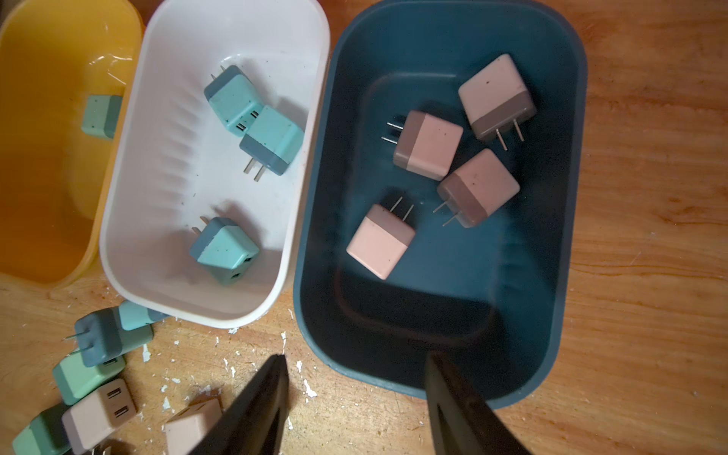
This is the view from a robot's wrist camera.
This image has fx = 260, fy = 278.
The three-part move needed to put the fingertips on the yellow tray at pixel (69, 43) is 12.6 inches to the left, 5.0 inches up and 10.5 inches forward.
Ignoring sideways offset, the blue tray at pixel (471, 297) is ahead of the fingertips along the gripper's pointing direction by 4.1 inches.
To be in line with the teal plug at pixel (223, 248), the fingertips should slide 4.7 inches to the left.
The side-to-side move that centers the gripper on the blue tray at pixel (471, 297) is 3.8 inches to the right.
